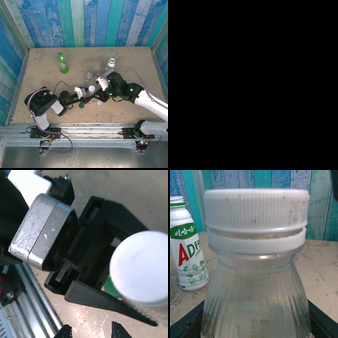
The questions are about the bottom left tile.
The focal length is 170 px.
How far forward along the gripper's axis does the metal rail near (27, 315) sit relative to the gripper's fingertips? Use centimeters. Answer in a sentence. For the fingertips to be even with the metal rail near (27, 315), the arm must advance 21.6 cm.
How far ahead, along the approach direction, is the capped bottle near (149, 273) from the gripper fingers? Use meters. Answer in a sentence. Depth-wise, along the approach, the capped bottle near (149, 273) lies in front of the fingers by 0.010 m.
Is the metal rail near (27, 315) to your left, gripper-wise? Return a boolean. True
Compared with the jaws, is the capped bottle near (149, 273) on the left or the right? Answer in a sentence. Horizontally, the capped bottle near (149, 273) is offset from the gripper to the right.
